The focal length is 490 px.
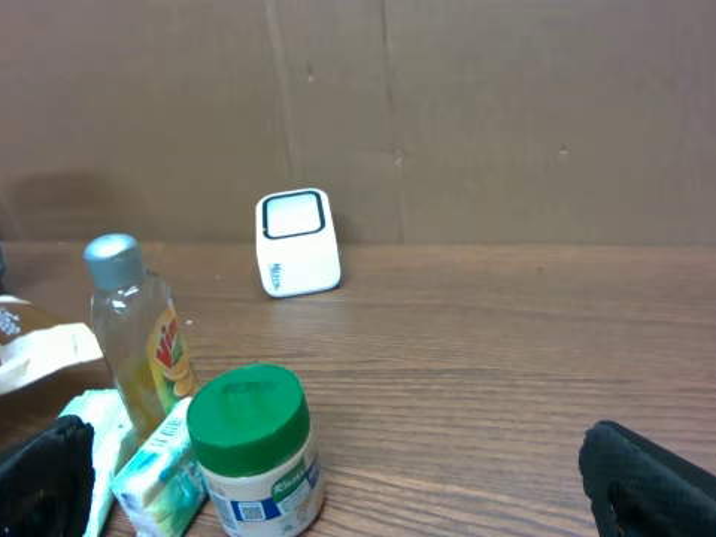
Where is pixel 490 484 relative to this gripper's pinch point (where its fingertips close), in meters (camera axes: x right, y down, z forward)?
(0.083, 0.100, 0.206)

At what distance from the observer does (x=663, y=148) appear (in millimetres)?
517

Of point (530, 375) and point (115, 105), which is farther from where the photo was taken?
point (115, 105)

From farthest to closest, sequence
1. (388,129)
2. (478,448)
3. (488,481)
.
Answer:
(388,129), (478,448), (488,481)

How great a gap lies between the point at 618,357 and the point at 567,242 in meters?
0.228

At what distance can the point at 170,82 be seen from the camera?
0.660 m

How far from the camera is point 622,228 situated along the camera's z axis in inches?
22.29

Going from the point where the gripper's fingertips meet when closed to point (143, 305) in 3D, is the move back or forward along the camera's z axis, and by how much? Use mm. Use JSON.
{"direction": "forward", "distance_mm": 211}

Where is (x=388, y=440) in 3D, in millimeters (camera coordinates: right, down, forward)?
(22, 122, 343)

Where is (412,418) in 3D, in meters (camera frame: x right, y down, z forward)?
(0.040, 0.112, 0.360)

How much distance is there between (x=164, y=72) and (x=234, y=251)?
0.863 ft

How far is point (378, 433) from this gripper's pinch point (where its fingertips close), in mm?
269

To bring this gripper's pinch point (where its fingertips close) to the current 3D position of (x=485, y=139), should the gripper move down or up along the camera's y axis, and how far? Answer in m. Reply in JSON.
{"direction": "up", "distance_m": 0.186}

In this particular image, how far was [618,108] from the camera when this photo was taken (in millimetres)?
513

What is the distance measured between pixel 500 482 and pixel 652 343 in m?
0.201

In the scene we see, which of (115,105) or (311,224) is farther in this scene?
(115,105)

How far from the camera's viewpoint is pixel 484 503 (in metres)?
0.289

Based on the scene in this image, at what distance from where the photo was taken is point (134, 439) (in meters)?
0.344

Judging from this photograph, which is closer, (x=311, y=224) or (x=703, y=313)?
(x=703, y=313)

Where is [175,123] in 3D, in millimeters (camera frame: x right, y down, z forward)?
(-261, -208, 685)

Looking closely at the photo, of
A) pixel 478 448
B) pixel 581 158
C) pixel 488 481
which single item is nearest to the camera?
pixel 488 481

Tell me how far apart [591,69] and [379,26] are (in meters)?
0.234

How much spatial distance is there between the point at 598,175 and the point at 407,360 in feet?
1.052

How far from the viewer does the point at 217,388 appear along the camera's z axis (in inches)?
11.17

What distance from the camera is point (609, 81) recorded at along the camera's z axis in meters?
0.505

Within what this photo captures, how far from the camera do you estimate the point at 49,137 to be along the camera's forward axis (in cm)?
77.0

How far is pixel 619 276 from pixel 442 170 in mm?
233
